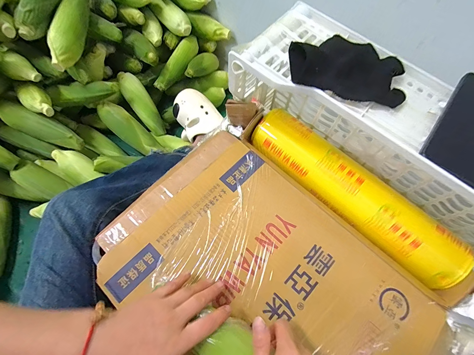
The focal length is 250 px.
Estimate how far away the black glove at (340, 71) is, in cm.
34.4
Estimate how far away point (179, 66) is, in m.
0.757
